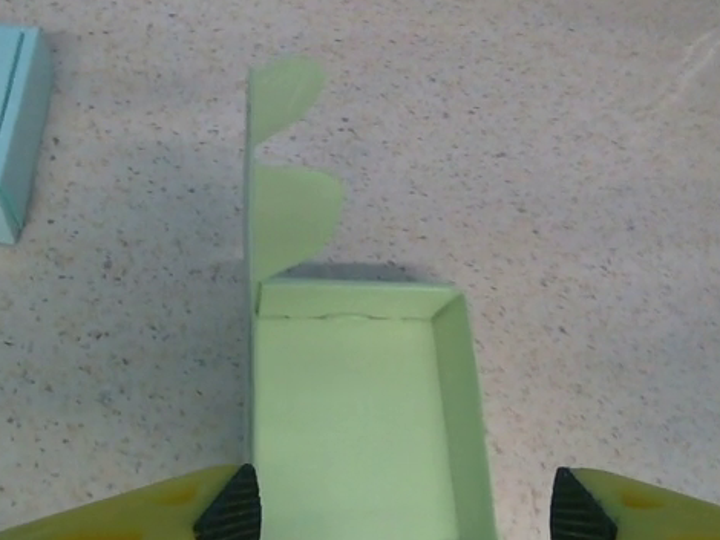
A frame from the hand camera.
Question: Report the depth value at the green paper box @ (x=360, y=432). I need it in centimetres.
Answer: About 30.6 cm from the camera.

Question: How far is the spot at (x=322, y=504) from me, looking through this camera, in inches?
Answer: 11.3 in or so.

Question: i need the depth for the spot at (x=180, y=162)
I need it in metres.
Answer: About 0.354 m from the camera.

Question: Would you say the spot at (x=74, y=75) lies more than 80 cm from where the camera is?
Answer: no

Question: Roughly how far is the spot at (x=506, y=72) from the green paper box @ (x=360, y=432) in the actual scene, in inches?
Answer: I get 11.4 in.

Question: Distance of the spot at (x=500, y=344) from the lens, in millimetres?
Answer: It's about 343 mm away.

